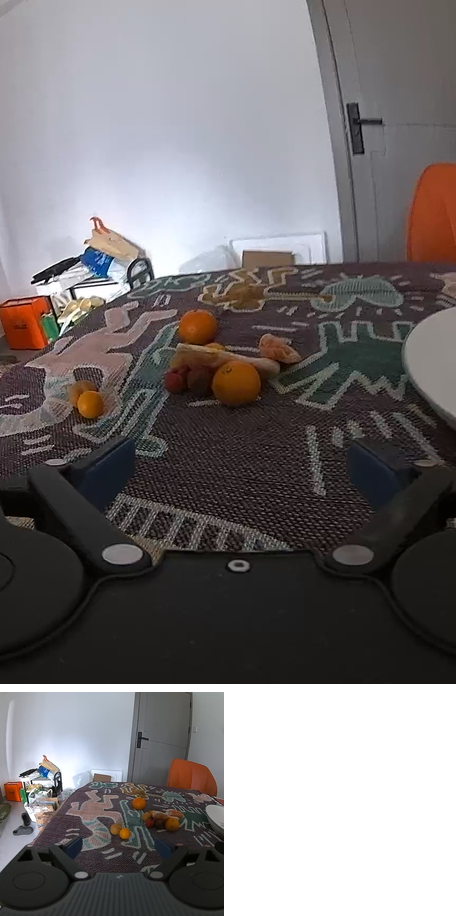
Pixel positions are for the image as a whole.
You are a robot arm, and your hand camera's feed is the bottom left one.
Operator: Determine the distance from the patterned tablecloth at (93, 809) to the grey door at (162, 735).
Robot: 1.68 metres
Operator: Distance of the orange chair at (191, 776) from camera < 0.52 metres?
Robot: no
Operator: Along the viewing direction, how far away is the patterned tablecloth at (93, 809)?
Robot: 0.38 metres
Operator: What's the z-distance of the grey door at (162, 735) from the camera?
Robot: 1.52 metres
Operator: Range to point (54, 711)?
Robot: 1.39 metres
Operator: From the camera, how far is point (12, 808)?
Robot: 1.69 metres
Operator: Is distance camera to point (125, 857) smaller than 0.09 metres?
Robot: no
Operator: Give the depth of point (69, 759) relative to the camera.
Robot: 1.73 metres
